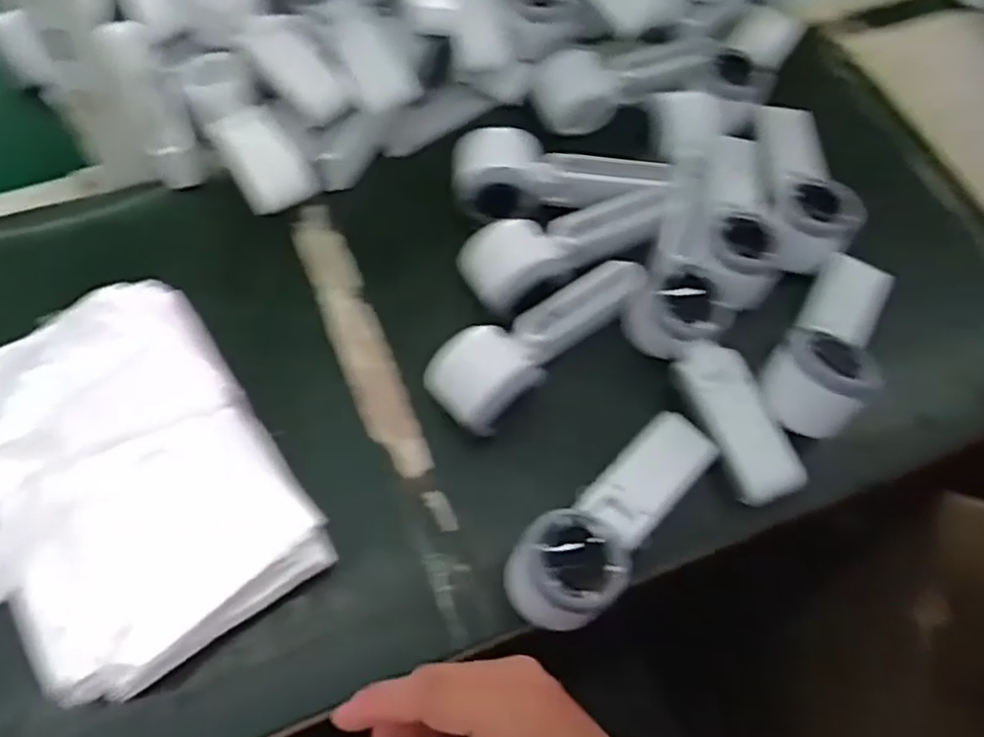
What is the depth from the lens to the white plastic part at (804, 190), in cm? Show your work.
Opposite edges: (781, 107), (813, 273)
True size parallel to the image plane ≈ 13.4 cm
Size in pixels = √((813 - 781)² + (273 - 107)²) = 169 px
Focal length ≈ 730 px
Depth = focal length · true size / size in pixels = 730 · 13.4 / 169 = 57.9 cm
